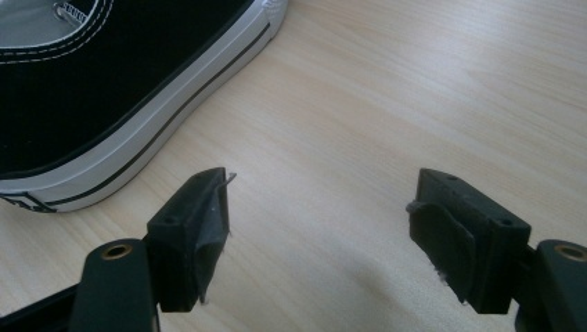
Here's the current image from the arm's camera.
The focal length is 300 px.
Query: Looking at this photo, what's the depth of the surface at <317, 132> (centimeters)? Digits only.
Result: 18.0
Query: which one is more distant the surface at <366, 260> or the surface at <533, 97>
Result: surface at <533, 97>
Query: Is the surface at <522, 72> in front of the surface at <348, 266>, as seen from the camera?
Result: No.
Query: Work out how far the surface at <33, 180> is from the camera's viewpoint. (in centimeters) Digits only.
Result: 13.4
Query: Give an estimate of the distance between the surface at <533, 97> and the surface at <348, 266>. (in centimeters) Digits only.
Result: 16.5
